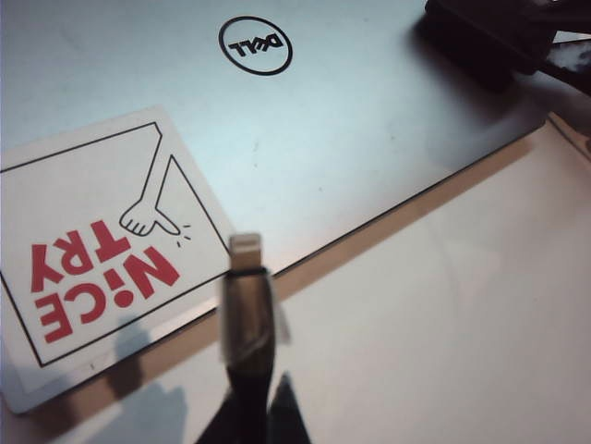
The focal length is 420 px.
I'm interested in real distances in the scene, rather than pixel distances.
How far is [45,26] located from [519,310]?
28.1cm

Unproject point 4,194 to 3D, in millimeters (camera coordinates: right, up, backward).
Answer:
(-114, 11, -160)

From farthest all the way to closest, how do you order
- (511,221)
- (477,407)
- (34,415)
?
(511,221), (477,407), (34,415)

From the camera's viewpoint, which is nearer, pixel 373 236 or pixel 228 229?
pixel 228 229

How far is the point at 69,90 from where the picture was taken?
0.18 m

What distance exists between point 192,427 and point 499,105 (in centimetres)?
25.3

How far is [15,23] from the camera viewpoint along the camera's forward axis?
0.623ft

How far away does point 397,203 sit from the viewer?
21.6cm

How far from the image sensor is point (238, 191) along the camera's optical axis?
191 mm

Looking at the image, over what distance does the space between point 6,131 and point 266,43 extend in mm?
132

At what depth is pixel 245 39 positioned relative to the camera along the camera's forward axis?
228 mm

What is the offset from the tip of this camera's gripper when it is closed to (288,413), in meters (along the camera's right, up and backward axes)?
(0.006, 0.000, 0.012)

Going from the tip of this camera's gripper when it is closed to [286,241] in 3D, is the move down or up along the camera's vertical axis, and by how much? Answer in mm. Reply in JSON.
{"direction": "up", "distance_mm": 29}

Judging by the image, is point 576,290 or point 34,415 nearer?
point 34,415

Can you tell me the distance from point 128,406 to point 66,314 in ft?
0.14

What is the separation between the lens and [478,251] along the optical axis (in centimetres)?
24.4

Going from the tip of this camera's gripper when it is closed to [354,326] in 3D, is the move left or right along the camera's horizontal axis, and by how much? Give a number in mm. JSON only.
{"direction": "right", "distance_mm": 34}

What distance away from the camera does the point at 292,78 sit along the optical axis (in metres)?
0.23

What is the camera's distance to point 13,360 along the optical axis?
0.461 ft

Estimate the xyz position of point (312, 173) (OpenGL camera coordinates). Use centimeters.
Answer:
(0.5, 2.5, -20.8)

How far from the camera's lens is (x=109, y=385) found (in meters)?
0.16

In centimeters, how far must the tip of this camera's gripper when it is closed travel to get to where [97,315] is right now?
8.8

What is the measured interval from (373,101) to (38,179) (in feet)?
0.56

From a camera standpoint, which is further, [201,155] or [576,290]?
[576,290]

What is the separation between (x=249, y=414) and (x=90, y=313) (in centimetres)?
9.3

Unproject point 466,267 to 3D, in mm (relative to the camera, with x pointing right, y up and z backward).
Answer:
(92, -25, -236)

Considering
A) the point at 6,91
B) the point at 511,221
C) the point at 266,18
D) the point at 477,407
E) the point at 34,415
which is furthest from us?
the point at 511,221
